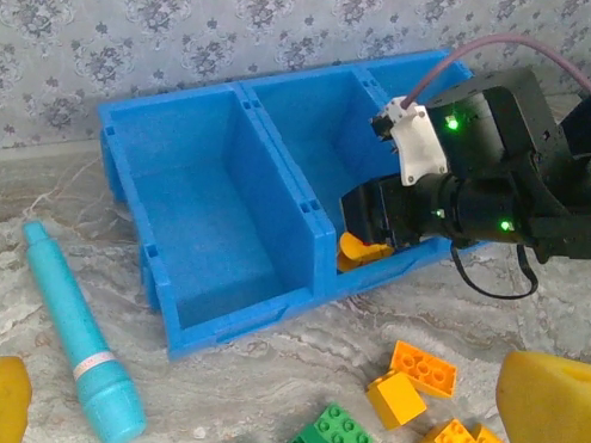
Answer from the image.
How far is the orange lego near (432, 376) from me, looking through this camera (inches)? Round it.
Roughly 18in from the viewpoint.
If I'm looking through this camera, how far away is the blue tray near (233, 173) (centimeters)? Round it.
It's roughly 56cm from the lens.
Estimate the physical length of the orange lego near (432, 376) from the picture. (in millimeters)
My estimate is 63mm.
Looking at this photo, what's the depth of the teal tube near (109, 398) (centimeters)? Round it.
The teal tube near (109, 398) sits about 37cm away.
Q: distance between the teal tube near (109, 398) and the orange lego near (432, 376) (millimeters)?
Best guess: 300mm.
